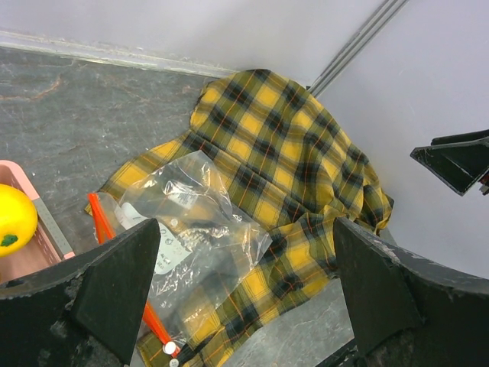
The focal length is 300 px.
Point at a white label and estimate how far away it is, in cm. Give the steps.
Pixel: (186, 199)
Opposite edges: (168, 196), (194, 202)
Apparent size = sqrt((194 - 168)**2 + (202 - 196)**2) = 27 px
Actual size ~ 5.0 cm
Distance from the camera = focal length * actual size / apparent size = 300 * 5.0 / 27 = 55.6 cm
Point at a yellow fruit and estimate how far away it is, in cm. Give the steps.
Pixel: (17, 209)
Opposite edges: (18, 190), (18, 249)
Apparent size = 249 - 190 = 59 px
Actual size ~ 6.4 cm
Distance from the camera = focal length * actual size / apparent size = 300 * 6.4 / 59 = 32.5 cm
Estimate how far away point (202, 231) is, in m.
0.534
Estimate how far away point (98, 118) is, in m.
0.554
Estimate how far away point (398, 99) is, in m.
0.844
